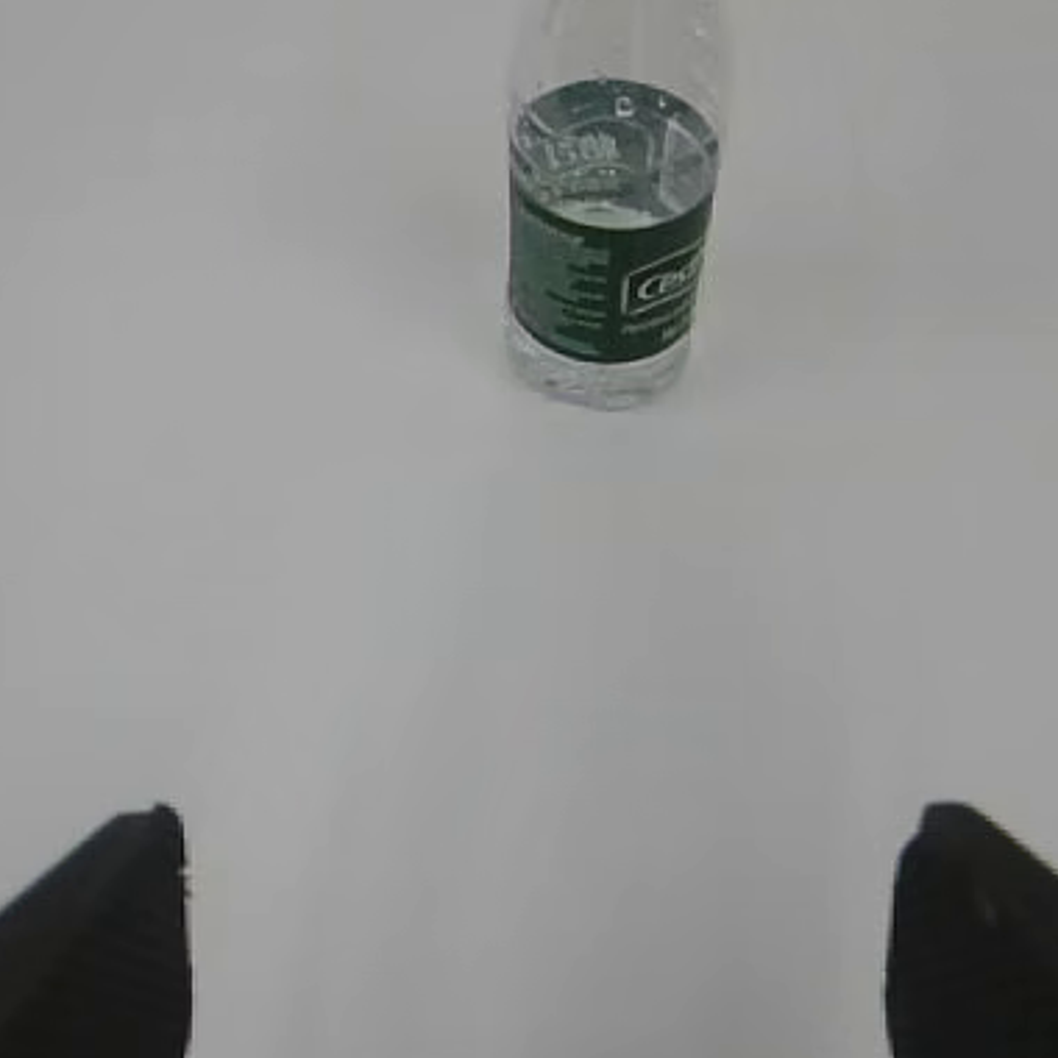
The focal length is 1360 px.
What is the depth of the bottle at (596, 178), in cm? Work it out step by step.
Real size ≈ 5.6 cm
Opposite edges: (508, 178), (716, 178)
Size in pixels = 716 - 508 = 208 px
Depth = focal length × real size / size in pixels = 1360 × 5.6 / 208 = 36.6 cm
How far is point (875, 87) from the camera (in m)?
0.51
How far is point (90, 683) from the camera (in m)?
0.38
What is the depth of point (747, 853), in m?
0.35
